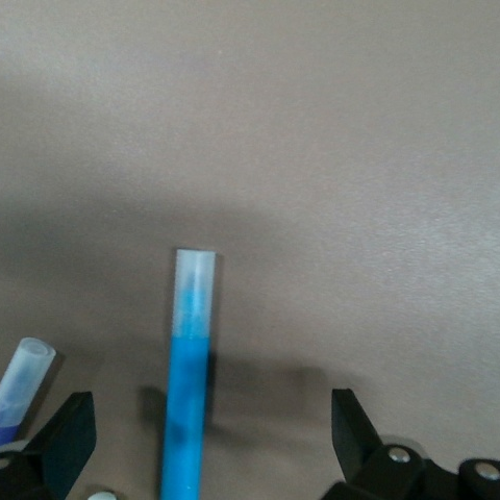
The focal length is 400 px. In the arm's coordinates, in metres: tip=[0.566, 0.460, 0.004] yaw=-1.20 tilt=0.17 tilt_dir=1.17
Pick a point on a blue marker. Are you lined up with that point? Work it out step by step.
Blue marker: pixel (194, 270)
Spot straight below the gripper: (215, 393)
Error right in the image ≈ -0.005 m
Error up in the image ≈ 0.053 m
Image right, in the arm's axes = (cos(yaw), sin(yaw)) = (cos(-1.20), sin(-1.20)) = (0.362, -0.932)
Image up, in the arm's axes = (-sin(yaw), cos(yaw)) = (0.932, 0.362)
Move = error right × image right + error up × image up = -0.005 × (0.362, -0.932) + 0.053 × (0.932, 0.362) = (0.048, 0.024) m
New position = tip + move = (0.566, 0.460) + (0.048, 0.024) = (0.614, 0.484) m
Length of the move = √(0.048² + 0.024²) = 0.054 m
Lined up (within 0.02 m)? 0.054 ≥ 0.02, so no
